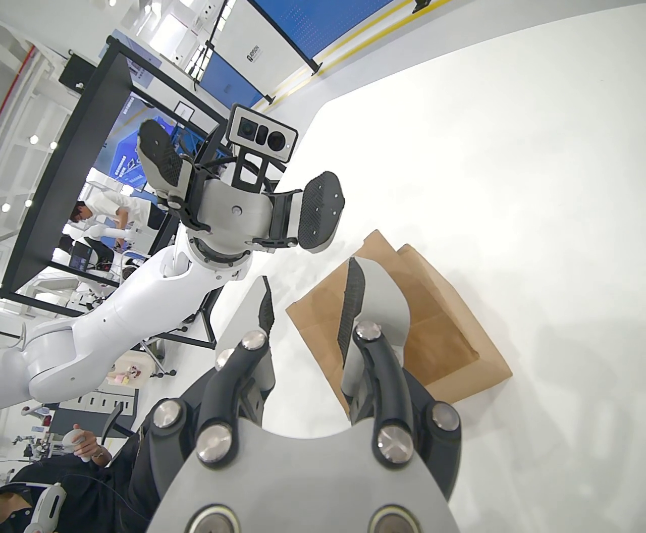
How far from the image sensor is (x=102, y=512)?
695 millimetres

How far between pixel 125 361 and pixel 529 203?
2.214 m

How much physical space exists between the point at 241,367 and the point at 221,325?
469mm

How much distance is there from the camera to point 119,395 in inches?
78.27

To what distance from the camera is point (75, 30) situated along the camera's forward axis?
2091 millimetres

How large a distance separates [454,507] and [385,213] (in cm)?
26.4

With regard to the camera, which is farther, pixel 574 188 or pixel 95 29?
pixel 95 29

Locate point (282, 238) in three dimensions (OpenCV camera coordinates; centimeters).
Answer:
(-3.2, -1.7, 20.7)

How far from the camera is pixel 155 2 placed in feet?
11.945

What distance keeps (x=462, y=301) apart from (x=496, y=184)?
11.2 cm

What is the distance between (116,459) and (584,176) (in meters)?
1.364

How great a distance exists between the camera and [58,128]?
131.52 inches

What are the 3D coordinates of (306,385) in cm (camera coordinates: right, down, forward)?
(-1.7, 14.5, 28.3)

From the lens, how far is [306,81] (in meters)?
2.017

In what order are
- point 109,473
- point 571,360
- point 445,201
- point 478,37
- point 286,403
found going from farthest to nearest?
point 478,37 > point 109,473 > point 286,403 > point 445,201 > point 571,360

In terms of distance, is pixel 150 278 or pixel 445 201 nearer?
pixel 445 201

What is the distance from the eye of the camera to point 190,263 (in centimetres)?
31.3

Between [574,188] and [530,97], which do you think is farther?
[530,97]

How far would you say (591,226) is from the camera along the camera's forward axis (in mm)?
156

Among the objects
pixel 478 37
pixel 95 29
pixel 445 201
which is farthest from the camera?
pixel 95 29

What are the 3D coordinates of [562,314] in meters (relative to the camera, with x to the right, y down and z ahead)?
(0.157, 0.035, 0.152)

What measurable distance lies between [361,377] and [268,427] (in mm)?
285

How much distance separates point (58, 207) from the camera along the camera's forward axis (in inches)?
27.55
